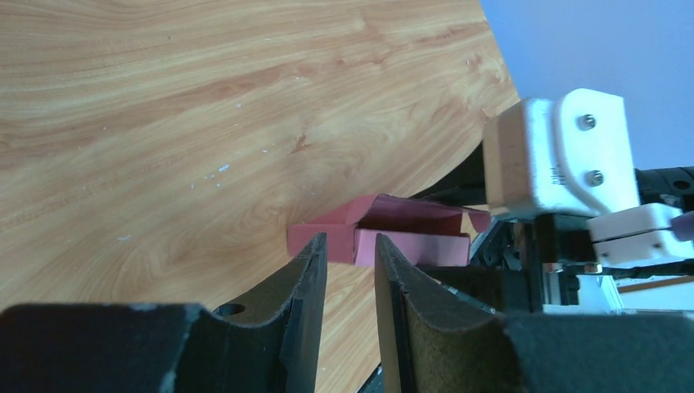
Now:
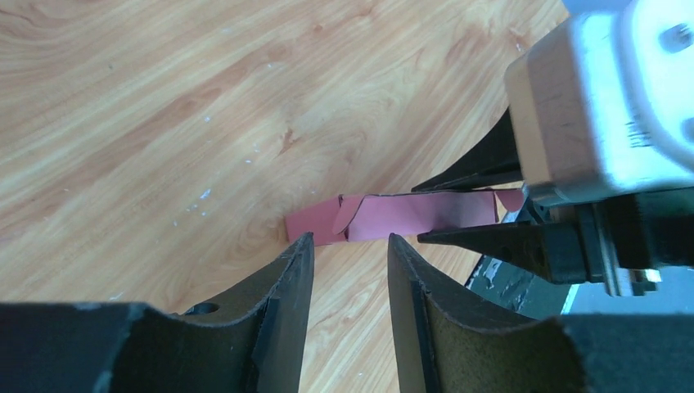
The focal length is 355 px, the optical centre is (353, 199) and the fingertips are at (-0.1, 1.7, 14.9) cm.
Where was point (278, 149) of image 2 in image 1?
[291, 148]
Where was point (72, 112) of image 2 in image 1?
[127, 64]
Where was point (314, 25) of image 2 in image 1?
[338, 58]
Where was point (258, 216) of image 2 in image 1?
[264, 201]
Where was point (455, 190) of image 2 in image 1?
[440, 204]
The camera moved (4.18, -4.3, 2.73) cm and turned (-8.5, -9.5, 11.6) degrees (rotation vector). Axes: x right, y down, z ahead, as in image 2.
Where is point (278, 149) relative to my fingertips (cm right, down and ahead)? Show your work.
Match in image 1: (291, 148)
Lens distortion: small
Without the rotation = (291, 148) rotated by (8.5, 9.5, -11.6) degrees = (335, 102)
Parallax in x = 335 - 278 = 57 px
Pixels from centre = 335 - 353 = -18 px
Depth = (focal length * move right - pixels from centre * move ahead) / parallax = (355 * 4.18 - (-18) * 2.73) / 57 = (1483.9 - (-49.14)) / 57 = 1533.04 / 57 = 26.9 cm
Right of the camera = (x - centre x) * depth / focal length = (278 - 353) * 26.9 / 355 = -5.7 cm
Down from the camera = (y - centre y) * depth / focal length = (149 - 199) * 26.9 / 355 = -3.8 cm
From the fingertips = (right, down, depth) - fingertips = (-5.7, -3.8, 26.9) - (-0.1, 1.7, 14.9) = (-5.6, -5.5, 12.0) cm
Would closing now pinch that exact spot? no
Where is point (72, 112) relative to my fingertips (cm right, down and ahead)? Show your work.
Match in image 1: (127, 64)
Lens distortion: small
Without the rotation = (127, 64) rotated by (8.5, 9.5, -11.6) degrees = (166, 58)
Parallax in x = 166 - 72 = 94 px
Pixels from centre = 166 - 353 = -187 px
Depth = (focal length * move right - pixels from centre * move ahead) / parallax = (355 * 4.18 - (-187) * 2.73) / 94 = (1483.9 - (-510.51)) / 94 = 1994.41 / 94 = 21.2 cm
Right of the camera ≈ -17.0 cm
Down from the camera ≈ -5.3 cm
From the fingertips = (right, down, depth) - fingertips = (-17.0, -5.3, 21.2) - (-0.1, 1.7, 14.9) = (-16.9, -7.0, 6.3) cm
Would closing now pinch that exact spot? no
